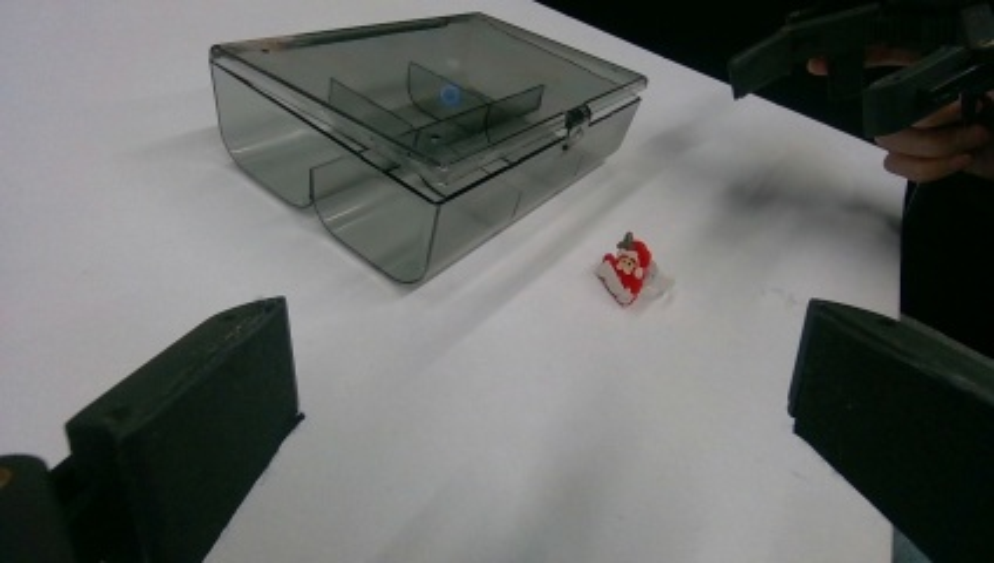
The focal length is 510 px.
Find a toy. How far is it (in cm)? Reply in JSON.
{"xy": [631, 268], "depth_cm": 21.7}
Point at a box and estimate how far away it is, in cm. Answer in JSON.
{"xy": [425, 130], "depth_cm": 24.2}
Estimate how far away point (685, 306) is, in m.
0.233
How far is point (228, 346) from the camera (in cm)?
6.9
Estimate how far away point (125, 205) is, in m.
0.197
